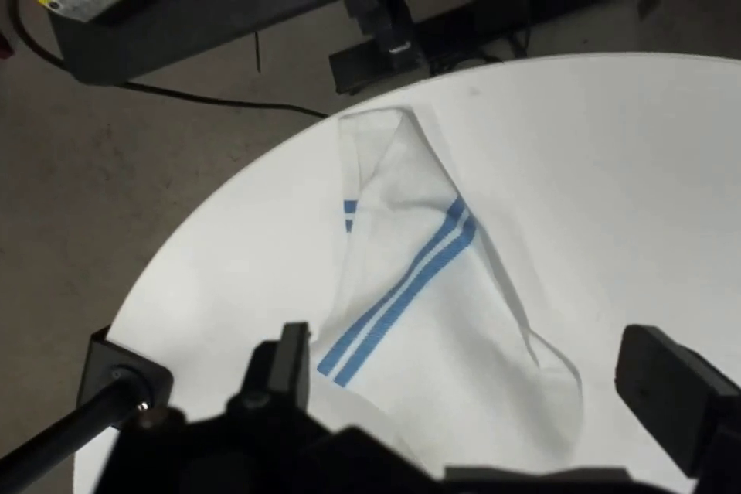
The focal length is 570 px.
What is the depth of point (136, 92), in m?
1.322
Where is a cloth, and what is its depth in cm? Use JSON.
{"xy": [427, 345], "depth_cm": 45.4}
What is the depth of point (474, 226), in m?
0.424
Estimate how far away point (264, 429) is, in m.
0.108
